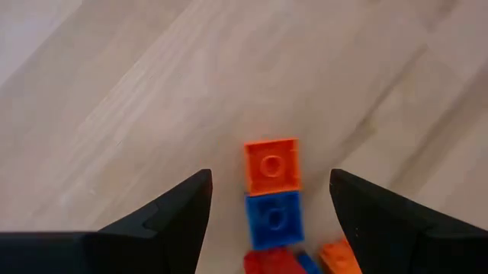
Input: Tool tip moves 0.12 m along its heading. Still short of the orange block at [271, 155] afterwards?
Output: No.
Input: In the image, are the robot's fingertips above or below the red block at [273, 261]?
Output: Above.
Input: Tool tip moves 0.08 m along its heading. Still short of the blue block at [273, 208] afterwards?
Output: No.
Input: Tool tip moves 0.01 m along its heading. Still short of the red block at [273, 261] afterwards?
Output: Yes.
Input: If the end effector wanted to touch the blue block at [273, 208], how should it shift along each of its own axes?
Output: 0.007 m right / 0.039 m down / 0.034 m forward.
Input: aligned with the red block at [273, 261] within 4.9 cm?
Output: No.
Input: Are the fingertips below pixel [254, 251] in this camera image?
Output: No.
